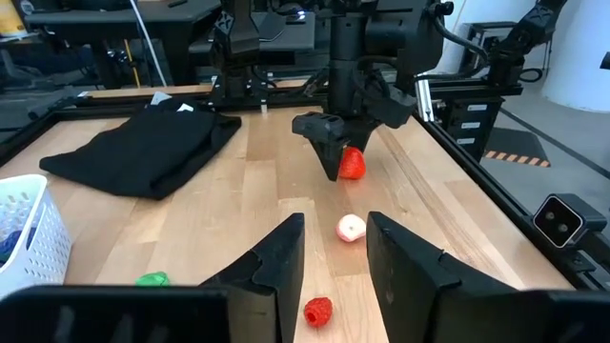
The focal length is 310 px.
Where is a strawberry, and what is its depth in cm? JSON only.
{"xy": [353, 167], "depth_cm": 42.9}
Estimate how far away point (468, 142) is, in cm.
75.1
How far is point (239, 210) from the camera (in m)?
0.39
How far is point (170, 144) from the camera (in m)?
0.49
